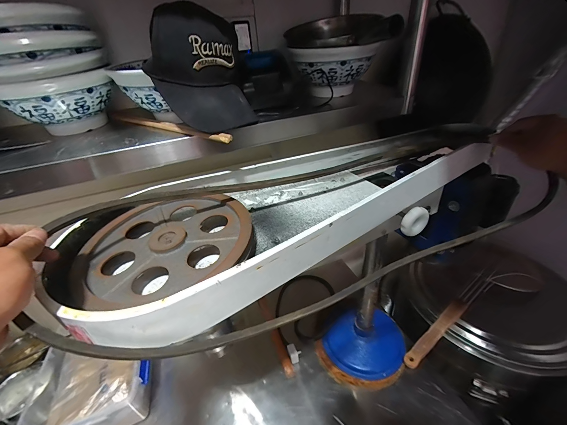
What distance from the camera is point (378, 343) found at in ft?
2.48

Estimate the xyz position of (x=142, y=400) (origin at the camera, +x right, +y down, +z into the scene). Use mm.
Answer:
(-368, 490, 678)

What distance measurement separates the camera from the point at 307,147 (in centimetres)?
73.4

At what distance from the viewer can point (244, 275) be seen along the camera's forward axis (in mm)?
279

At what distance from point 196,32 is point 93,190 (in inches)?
22.72

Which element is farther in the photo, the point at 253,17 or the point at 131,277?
the point at 253,17

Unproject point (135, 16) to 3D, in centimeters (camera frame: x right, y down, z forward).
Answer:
(-31.8, -42.0, 55.4)

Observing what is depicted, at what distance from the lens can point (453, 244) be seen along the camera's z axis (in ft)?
1.18

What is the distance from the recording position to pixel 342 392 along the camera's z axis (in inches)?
26.87

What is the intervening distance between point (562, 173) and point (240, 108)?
497 millimetres

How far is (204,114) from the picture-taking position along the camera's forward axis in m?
0.41

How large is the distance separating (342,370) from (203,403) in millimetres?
388

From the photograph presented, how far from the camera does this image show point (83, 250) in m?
0.35

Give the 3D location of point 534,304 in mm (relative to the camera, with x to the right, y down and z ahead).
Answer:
(745, 274, 765)

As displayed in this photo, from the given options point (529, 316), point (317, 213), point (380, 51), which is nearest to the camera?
point (317, 213)

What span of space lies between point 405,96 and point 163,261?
0.57 meters

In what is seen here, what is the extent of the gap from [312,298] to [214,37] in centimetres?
86.8

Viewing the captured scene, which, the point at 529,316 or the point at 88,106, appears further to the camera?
the point at 529,316

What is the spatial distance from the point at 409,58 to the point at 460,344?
30.08 inches

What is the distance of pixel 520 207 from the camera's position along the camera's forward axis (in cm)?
61.0

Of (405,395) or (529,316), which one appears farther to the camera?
(529,316)

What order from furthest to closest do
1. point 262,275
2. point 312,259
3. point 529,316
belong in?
point 529,316, point 312,259, point 262,275

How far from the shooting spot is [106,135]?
0.55m
